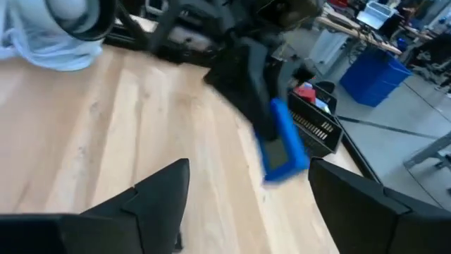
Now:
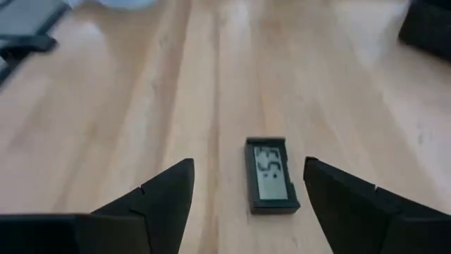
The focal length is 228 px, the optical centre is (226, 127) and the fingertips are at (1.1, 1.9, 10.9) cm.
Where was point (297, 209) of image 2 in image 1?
[181, 250]
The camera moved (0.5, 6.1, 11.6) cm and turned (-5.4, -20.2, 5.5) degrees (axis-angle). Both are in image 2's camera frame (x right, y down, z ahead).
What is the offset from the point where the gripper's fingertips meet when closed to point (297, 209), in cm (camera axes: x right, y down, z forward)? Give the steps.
Match in image 1: (181, 250)
Lens distortion: small
Without the rotation = (181, 250) rotated by (5.4, 20.2, -5.5) degrees = (273, 223)
Parallax in x = 273 - 297 = -24 px
Pixels from centre = 273 - 226 = 47 px
Depth = (focal length * move right - pixels from centre * move ahead) / parallax = (228 * 0.5 - 47 * 11.6) / (-24) = (114 - 545.2) / (-24) = -431.2 / (-24) = 18.0 cm
Right of the camera = (x - centre x) * depth / focal length = (297 - 226) * 18.0 / 228 = 5.6 cm
Down from the camera = (y - centre y) * depth / focal length = (209 - 127) * 18.0 / 228 = 6.5 cm
Offset = (right, down, depth) - fingertips = (5.6, 6.5, 18.0) - (1.1, 1.9, 10.9) = (4.5, 4.6, 7.1) cm
Between the fingers? no
